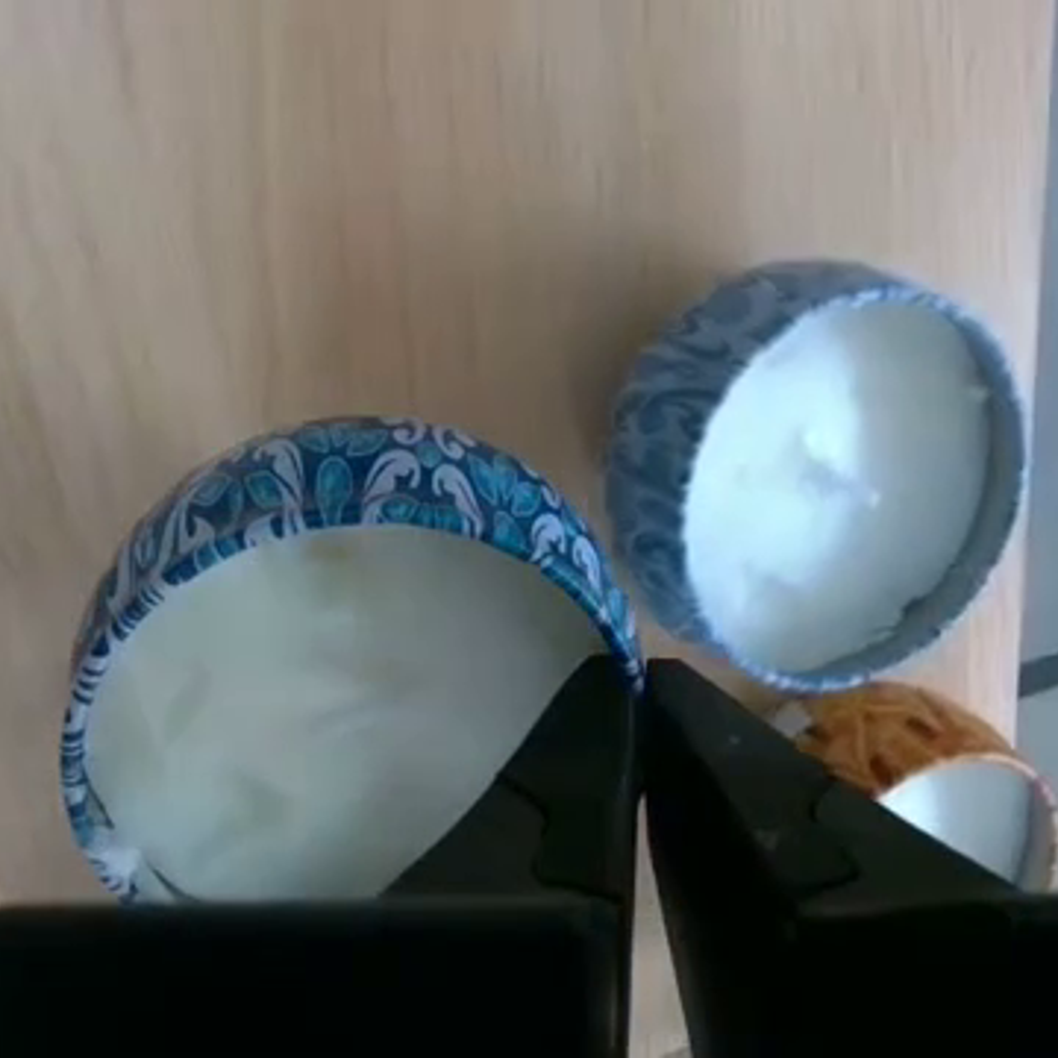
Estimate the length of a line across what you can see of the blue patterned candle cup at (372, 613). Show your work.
Real span ≈ 6.1 cm
Opposite edges: (78, 840), (546, 480)
Span in the image = √((546 − 78)² + (840 − 480)²) = 590 px
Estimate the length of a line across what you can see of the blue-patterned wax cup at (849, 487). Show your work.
Real span ≈ 6.2 cm
Opposite edges: (632, 371), (995, 565)
Span in the image = √((995 − 632)² + (565 − 371)²) = 412 px
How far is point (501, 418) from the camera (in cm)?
14.7
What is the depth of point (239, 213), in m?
0.126
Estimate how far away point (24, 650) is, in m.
0.134
